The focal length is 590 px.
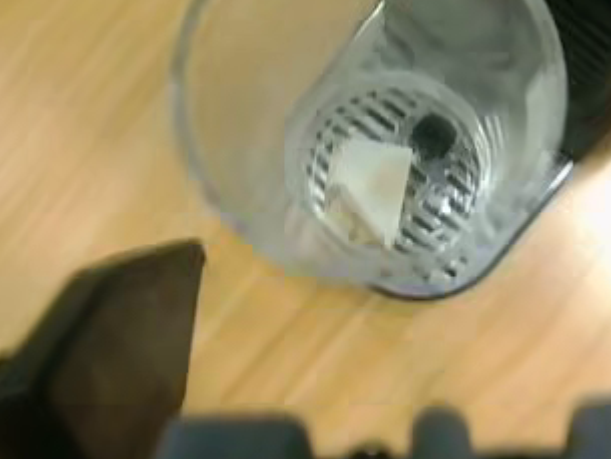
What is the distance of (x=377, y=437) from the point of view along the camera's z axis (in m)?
0.208

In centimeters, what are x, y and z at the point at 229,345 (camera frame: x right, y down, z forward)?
(-2.7, 4.2, 22.1)

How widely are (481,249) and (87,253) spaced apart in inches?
5.58

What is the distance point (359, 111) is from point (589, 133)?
0.072 metres

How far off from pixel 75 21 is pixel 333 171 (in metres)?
0.119

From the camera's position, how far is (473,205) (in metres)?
0.188

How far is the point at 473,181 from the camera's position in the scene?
0.619ft

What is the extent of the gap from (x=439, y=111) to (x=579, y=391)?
0.111 meters

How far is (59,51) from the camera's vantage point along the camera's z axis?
245mm

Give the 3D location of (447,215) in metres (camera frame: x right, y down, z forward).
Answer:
(0.046, -0.005, 0.189)

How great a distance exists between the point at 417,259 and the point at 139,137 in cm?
11.3

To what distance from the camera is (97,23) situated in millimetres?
244

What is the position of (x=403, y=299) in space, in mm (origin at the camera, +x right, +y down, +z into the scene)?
(33, 24, 200)

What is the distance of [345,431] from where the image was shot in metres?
0.210

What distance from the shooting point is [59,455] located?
0.081 m

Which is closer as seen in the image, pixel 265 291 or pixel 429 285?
pixel 429 285

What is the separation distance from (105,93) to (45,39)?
0.030 meters

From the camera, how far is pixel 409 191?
19.5cm

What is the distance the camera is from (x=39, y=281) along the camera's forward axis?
236 mm
